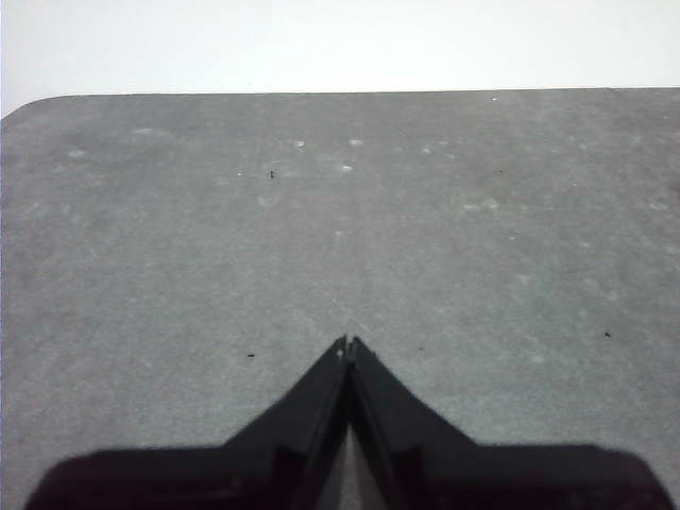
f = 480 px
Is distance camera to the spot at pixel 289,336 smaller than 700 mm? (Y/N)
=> Y
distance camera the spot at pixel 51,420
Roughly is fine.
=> 244 mm from the camera.
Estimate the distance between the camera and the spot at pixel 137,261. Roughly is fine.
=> Depth: 358 mm.
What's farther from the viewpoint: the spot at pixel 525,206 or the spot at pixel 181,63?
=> The spot at pixel 181,63 lies farther out.
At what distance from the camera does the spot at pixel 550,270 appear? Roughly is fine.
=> Close to 356 mm.
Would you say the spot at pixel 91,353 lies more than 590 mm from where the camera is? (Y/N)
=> N
